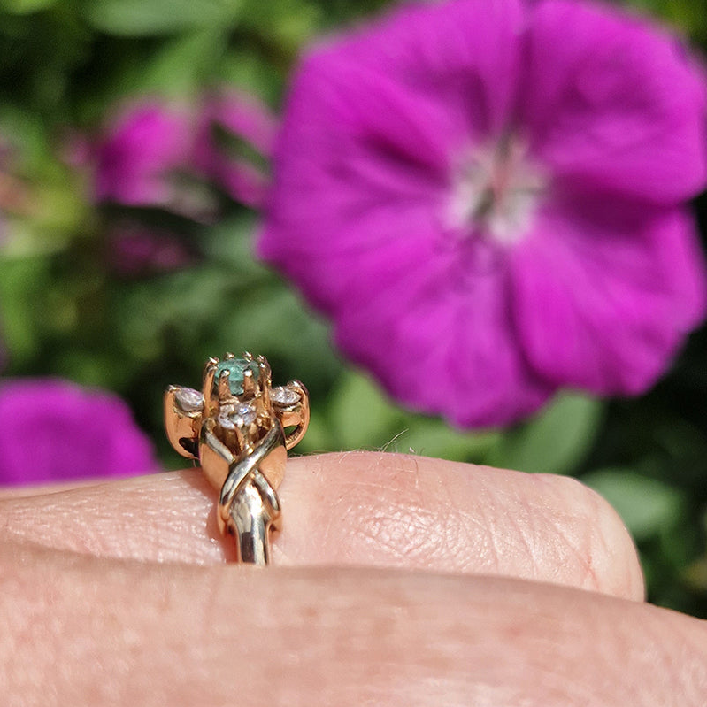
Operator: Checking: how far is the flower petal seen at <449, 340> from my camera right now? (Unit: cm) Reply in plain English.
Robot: The distance between the camera and the flower petal seen at <449, 340> comes out to 15.7cm.
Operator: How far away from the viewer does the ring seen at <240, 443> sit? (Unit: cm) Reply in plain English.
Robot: Looking through the camera, the ring seen at <240, 443> is about 12.7cm away.
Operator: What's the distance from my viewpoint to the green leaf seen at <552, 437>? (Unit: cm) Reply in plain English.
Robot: Along the camera's viewing axis, the green leaf seen at <552, 437> is 16.5cm out.
